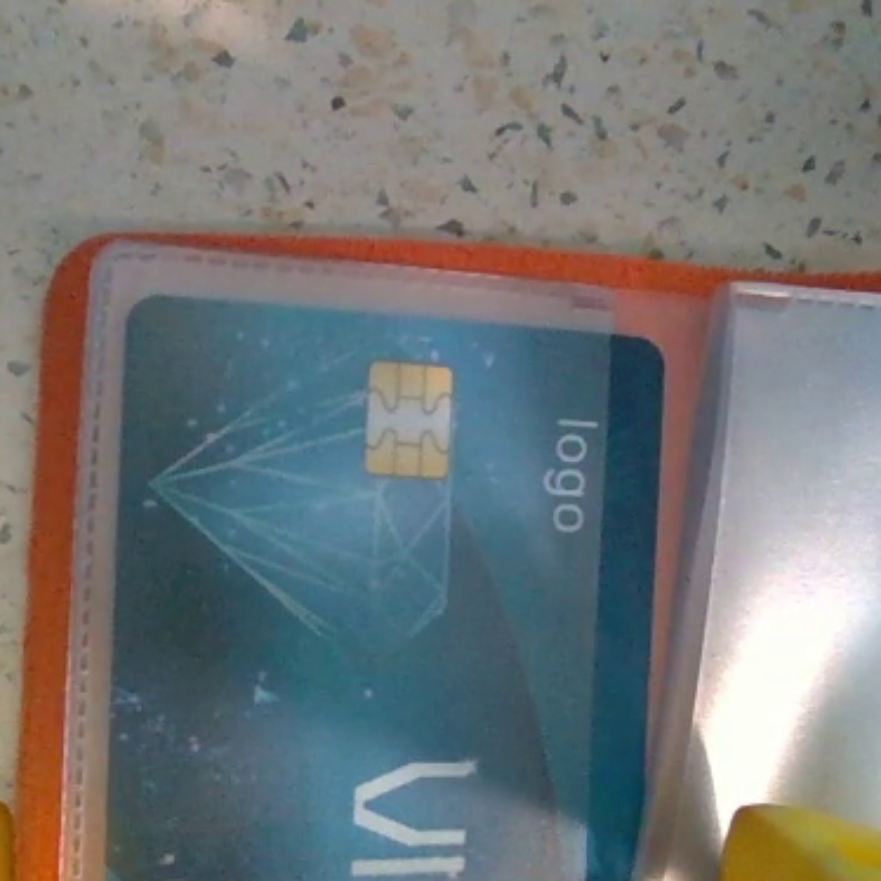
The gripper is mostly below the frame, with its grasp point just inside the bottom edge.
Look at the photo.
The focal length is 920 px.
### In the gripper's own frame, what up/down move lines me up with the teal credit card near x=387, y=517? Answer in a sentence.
For the arm to point straight at the teal credit card near x=387, y=517, its up/down shift in the tool frame is 33 millimetres up.

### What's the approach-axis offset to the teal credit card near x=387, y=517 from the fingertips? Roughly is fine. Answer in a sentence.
To be level with the teal credit card near x=387, y=517, the gripper must still advance 1 centimetre.

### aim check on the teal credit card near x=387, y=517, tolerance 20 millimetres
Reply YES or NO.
NO

